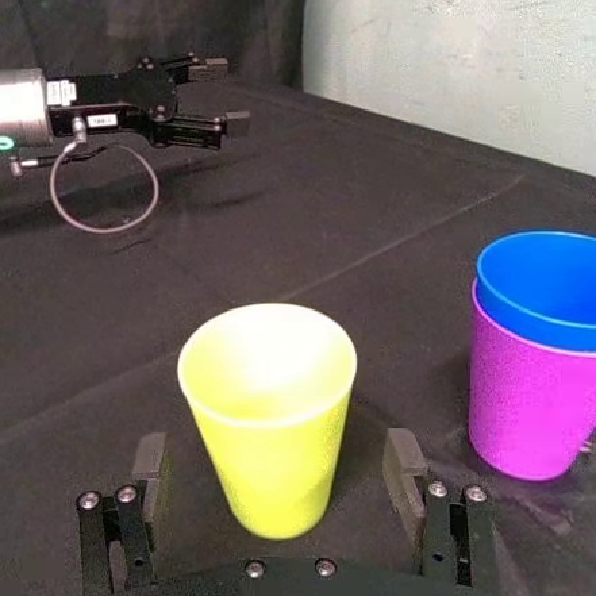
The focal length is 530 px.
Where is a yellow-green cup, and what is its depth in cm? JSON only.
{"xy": [266, 370], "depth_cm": 22.3}
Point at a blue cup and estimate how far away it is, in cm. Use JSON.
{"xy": [572, 291], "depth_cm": 22.7}
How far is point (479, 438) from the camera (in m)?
0.236
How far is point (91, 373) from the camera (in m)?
0.313
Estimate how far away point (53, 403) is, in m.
0.295
